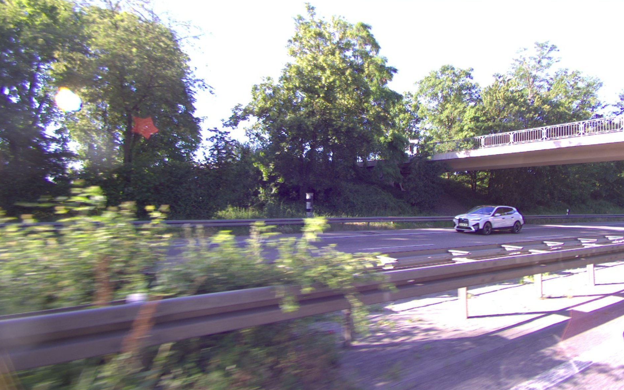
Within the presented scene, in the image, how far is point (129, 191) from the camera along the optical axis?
1682 cm

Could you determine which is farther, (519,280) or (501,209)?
(501,209)

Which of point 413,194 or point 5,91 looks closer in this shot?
point 5,91

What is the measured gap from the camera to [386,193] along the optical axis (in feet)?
90.2

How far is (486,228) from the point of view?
64.1ft

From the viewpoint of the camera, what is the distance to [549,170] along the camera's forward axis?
3718 centimetres

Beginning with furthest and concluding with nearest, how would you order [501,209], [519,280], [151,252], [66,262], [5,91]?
1. [501,209]
2. [5,91]
3. [66,262]
4. [519,280]
5. [151,252]

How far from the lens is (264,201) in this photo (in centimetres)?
2227

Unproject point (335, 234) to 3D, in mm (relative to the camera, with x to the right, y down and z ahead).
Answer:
(1173, 1874, 16282)

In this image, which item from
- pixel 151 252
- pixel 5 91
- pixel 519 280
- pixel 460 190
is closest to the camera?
pixel 151 252

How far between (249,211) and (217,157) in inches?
168

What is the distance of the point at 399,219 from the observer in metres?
22.5

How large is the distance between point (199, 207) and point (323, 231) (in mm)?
7199

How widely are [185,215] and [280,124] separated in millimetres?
7228

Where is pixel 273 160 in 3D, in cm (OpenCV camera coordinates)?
(-249, -216, 2139)

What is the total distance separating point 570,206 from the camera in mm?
41893

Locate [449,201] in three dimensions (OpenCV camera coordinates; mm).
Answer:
(14061, 629, 33456)

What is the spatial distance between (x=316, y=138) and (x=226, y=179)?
5.81 meters

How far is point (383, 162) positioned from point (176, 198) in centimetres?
1704

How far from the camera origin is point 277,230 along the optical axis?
688 inches

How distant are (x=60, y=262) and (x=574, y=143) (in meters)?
28.4

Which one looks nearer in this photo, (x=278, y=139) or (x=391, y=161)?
(x=278, y=139)

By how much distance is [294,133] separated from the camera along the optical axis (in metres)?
19.7
